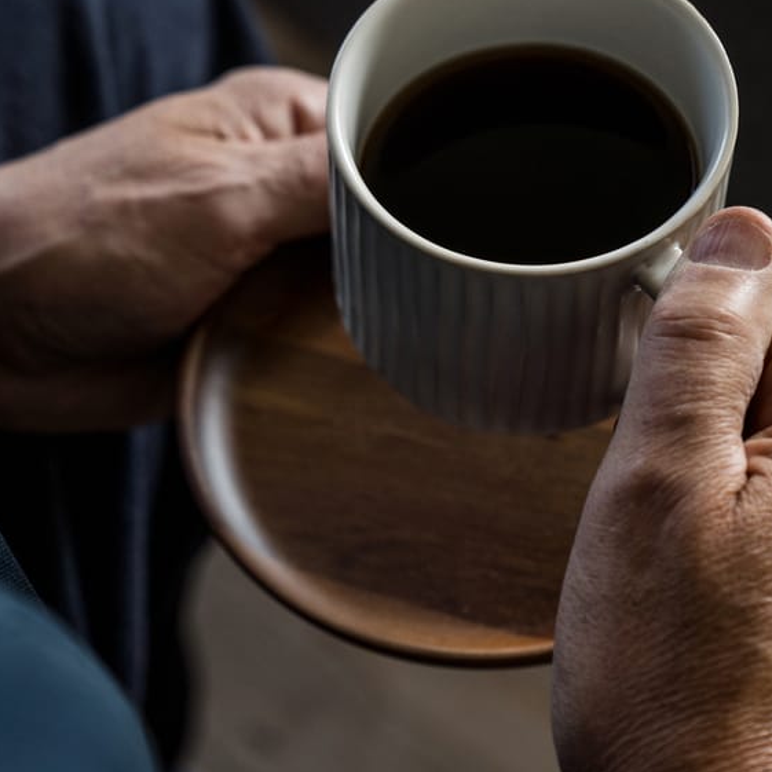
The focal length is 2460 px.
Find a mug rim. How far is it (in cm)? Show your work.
Position in the image: (490, 264)
Edge pixels: (326, 106), (736, 119)
Apparent size = √((736 - 326)² + (119 - 106)²) = 410 px
Actual size ≈ 8.1 cm
Depth = focal length · actual size / apparent size = 2460 · 8.1 / 410 = 48.6 cm
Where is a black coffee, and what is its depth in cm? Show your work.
Position in the image: (531, 156)
Edge pixels: (365, 156), (695, 156)
Apparent size = 695 - 365 = 330 px
Actual size ≈ 7.0 cm
Depth = focal length · actual size / apparent size = 2460 · 7.0 / 330 = 52.2 cm
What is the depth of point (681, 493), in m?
0.455
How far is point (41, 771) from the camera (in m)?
0.346
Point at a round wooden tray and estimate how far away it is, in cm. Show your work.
Position in the image: (373, 483)
Edge pixels: (194, 340), (551, 628)
Apparent size = √((551 - 194)² + (628 - 340)²) = 459 px
Actual size ≈ 10.5 cm
Depth = focal length · actual size / apparent size = 2460 · 10.5 / 459 = 56.3 cm
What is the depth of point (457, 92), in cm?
52.7
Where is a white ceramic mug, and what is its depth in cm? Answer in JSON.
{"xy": [485, 302], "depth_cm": 48.4}
